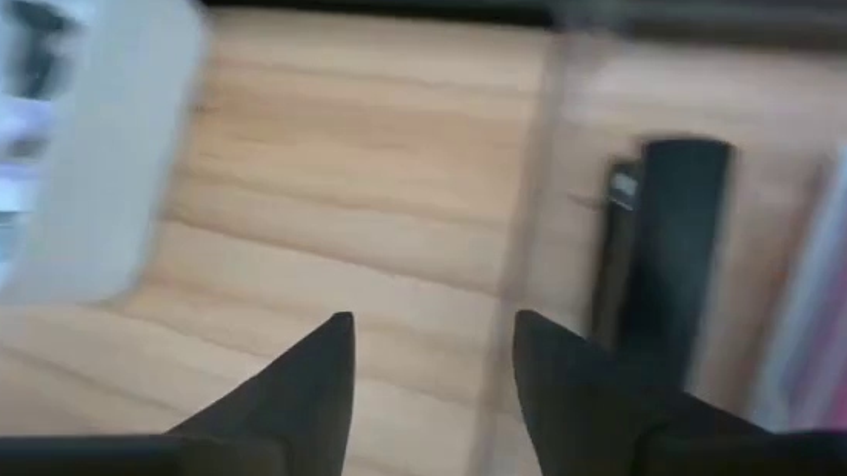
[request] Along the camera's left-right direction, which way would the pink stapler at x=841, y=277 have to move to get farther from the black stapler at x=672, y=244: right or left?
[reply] Right.
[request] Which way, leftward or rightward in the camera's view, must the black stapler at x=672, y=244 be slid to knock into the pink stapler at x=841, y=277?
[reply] Rightward.
